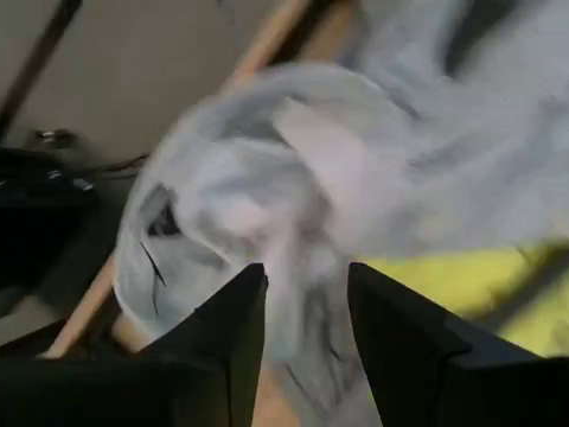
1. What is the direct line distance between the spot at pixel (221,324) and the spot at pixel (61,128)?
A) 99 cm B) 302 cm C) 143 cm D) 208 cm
C
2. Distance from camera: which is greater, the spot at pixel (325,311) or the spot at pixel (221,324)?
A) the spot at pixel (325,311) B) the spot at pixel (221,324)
A
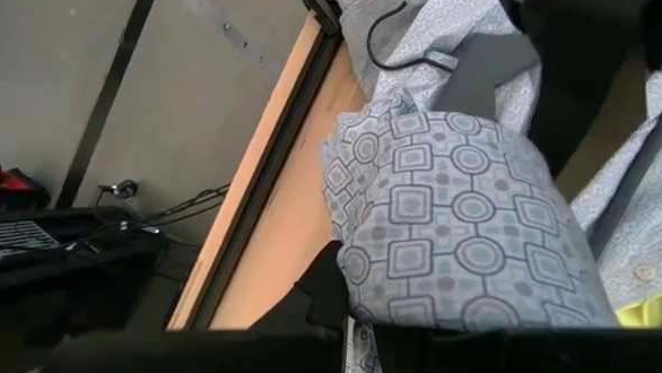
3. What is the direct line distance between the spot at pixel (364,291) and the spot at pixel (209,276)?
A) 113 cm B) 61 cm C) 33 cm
C
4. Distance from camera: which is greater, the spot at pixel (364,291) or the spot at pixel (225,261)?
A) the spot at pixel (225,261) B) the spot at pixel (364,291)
A
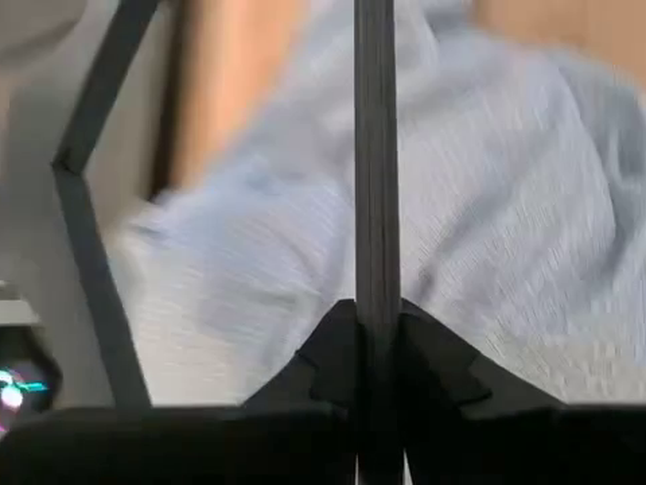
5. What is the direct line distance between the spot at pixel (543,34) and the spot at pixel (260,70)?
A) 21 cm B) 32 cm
A
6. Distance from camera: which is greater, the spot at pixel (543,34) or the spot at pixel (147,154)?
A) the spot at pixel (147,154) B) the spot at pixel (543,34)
A
